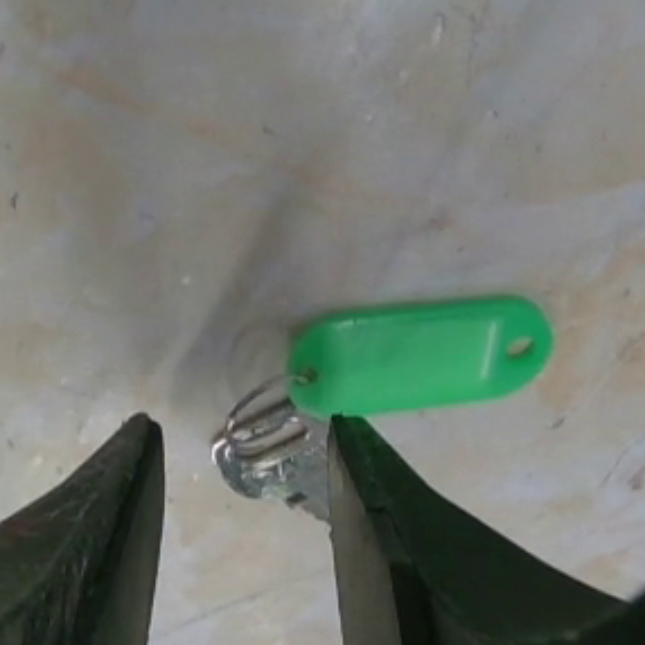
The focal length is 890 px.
<question>Actual length of the green tag at [400, 357], please.</question>
<answer>~48 millimetres</answer>
